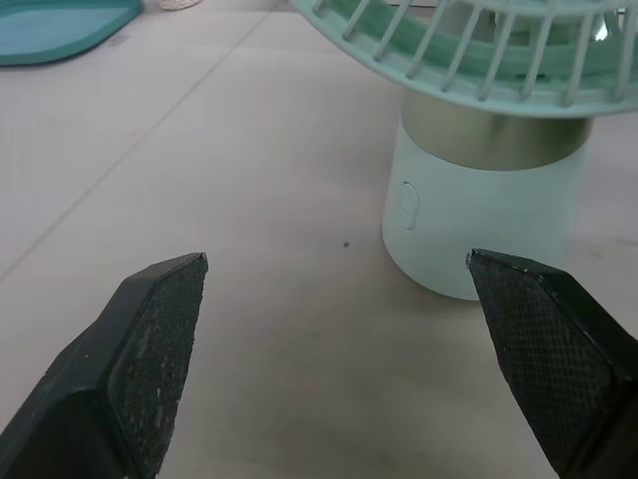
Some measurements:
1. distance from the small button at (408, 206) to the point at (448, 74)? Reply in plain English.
Roughly 64 mm in a straight line.
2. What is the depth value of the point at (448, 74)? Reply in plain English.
Looks like 86 mm.
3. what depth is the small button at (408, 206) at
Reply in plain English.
Depth: 146 mm.
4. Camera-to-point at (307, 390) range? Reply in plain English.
I'd say 135 mm.
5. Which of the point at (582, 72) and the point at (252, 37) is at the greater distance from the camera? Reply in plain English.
The point at (252, 37) is further away.
